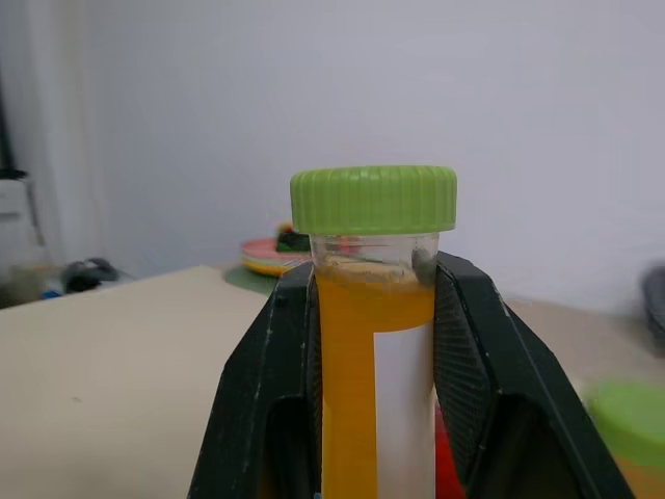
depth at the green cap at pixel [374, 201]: 71 millimeters.
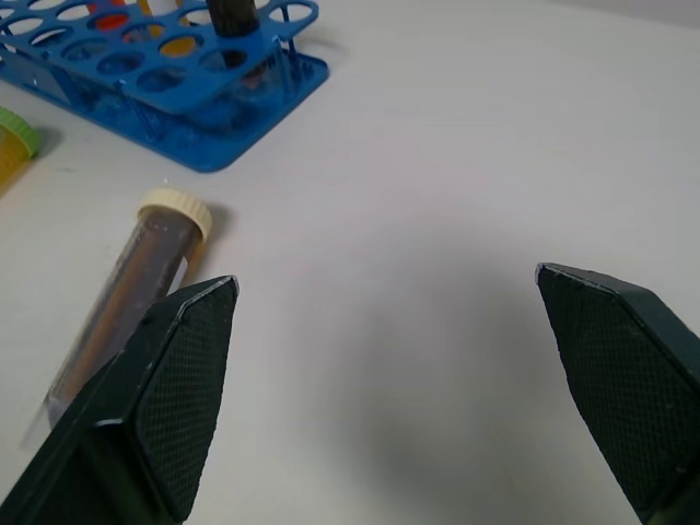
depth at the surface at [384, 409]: 162 millimeters.
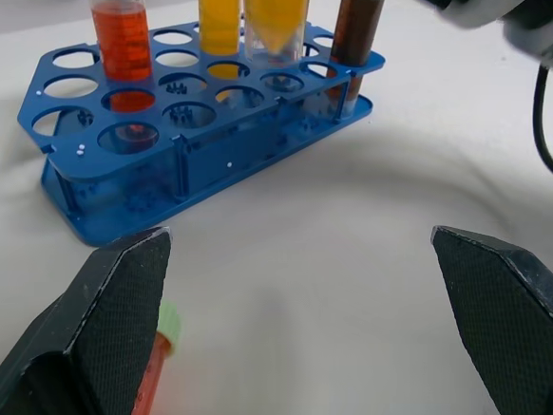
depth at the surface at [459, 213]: 228 millimeters.
